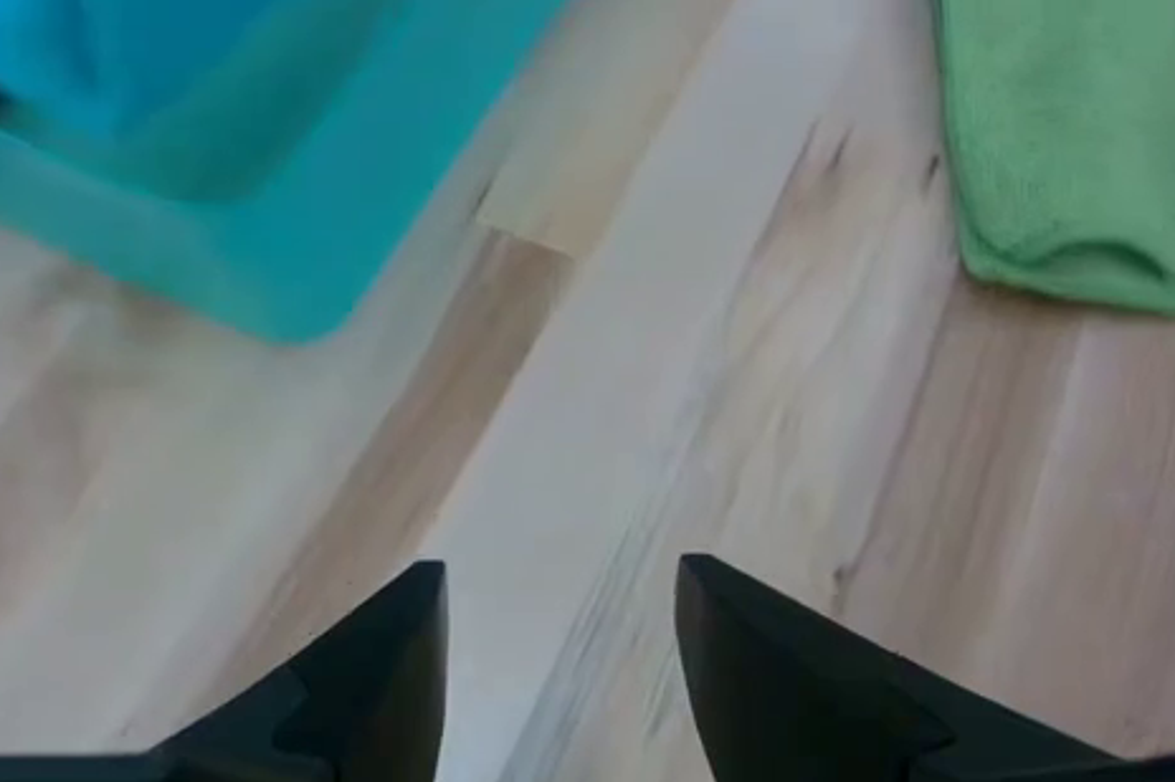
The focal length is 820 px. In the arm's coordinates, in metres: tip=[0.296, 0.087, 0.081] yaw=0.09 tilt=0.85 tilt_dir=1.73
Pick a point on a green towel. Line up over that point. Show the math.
Green towel: pixel (1112, 79)
Spot straight below the gripper: (558, 716)
Gap right in the image ≈ 0.174 m
Gap up in the image ≈ 0.178 m
Image right, in the arm's axes = (cos(yaw), sin(yaw)) = (cos(0.09), sin(0.09)) = (0.996, 0.090)
Image up, in the arm's axes = (-sin(yaw), cos(yaw)) = (-0.090, 0.996)
Move = gap right · image right + gap up · image up = 0.174 · (0.996, 0.090) + 0.178 · (-0.090, 0.996) = (0.157, 0.193) m
Target = tip + move = (0.296, 0.087) + (0.157, 0.193) = (0.453, 0.280) m
Distance to move = √(0.157² + 0.193²) = 0.249 m
Lined up before moving (within 0.02 m)? 0.249 ≥ 0.02, so no
